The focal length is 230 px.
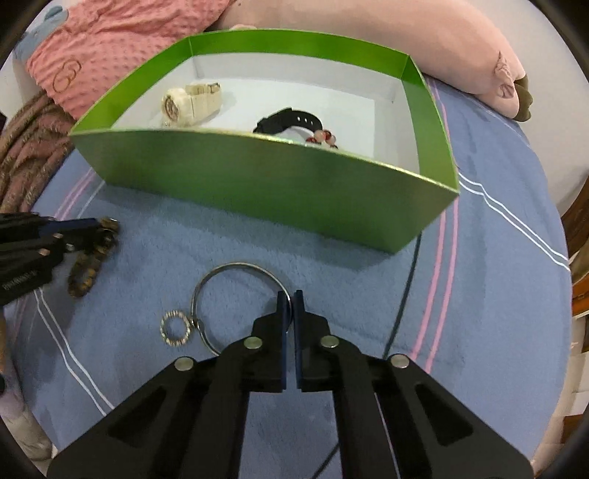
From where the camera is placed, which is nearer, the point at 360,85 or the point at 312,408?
the point at 312,408

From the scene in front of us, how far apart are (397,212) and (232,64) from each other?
0.893 feet

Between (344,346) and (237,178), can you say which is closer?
(344,346)

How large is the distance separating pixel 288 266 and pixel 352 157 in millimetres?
79

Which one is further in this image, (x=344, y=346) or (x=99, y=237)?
(x=99, y=237)

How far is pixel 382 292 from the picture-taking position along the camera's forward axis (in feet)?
0.437

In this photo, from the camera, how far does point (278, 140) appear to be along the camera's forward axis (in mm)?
85

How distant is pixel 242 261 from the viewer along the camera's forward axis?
140mm

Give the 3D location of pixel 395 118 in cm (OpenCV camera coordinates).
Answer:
(11.0, -12.8, 19.5)

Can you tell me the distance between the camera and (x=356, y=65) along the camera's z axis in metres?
0.190

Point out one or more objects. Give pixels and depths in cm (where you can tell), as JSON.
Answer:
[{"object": "blue striped blanket", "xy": [479, 258], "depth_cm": 14.3}, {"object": "small sparkly ring", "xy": [176, 328]}, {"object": "pink plush toy", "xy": [442, 44]}, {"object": "black band", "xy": [287, 120]}, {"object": "green box", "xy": [258, 188], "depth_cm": 12.0}, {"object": "thin black cord", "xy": [406, 292]}]

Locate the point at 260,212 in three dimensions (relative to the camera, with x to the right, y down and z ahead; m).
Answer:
(-0.019, -0.018, 0.143)

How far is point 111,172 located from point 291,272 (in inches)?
6.85

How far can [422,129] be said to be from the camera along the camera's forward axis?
0.417ft

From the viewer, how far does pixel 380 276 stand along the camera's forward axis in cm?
13.8

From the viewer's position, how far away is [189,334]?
0.117 m

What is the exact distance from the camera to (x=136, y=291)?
128 millimetres

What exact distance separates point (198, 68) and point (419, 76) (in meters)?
0.274
